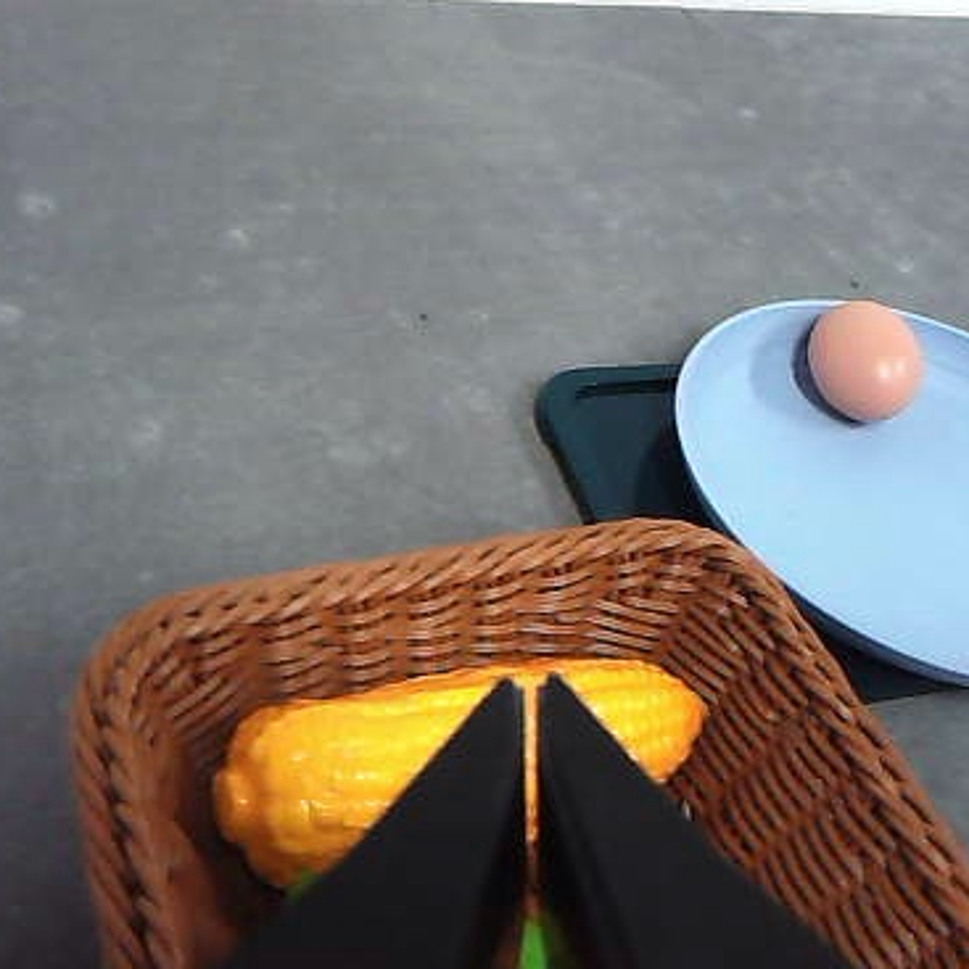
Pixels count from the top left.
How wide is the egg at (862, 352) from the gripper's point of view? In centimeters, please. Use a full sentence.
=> Width-wise, the egg at (862, 352) comes in at 4.7 cm.
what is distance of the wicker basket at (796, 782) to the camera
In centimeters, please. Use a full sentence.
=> The camera is separated from the wicker basket at (796, 782) by 33.5 cm.
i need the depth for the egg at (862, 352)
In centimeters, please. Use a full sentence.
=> In this image, the depth of the egg at (862, 352) is roughly 50.4 cm.
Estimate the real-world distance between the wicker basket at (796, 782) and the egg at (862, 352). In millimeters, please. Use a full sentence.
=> The distance of the wicker basket at (796, 782) from the egg at (862, 352) is about 222 mm.
